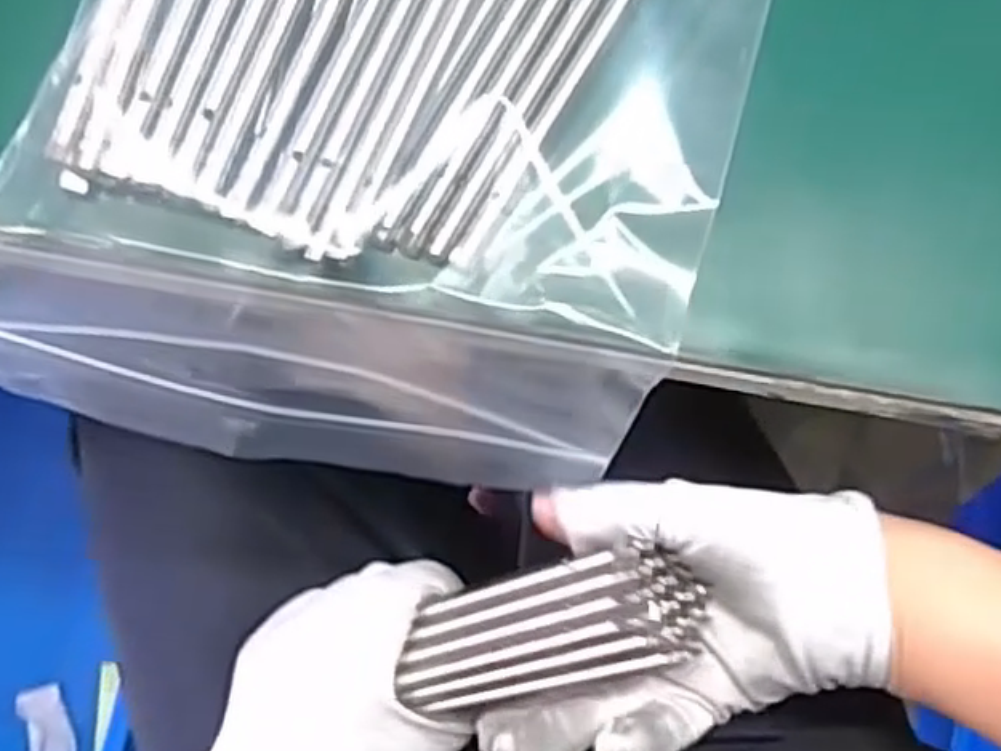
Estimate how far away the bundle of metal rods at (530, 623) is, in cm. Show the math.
Edges: (393, 678), (707, 594)
Actual span ~ 11.7 cm
Span in the image = sqrt((707 - 393)**2 + (678 - 594)**2) = 325 px
Focal length ~ 1050 px
Depth = focal length * actual span / span in the image = 1050 * 11.7 / 325 = 37.8 cm
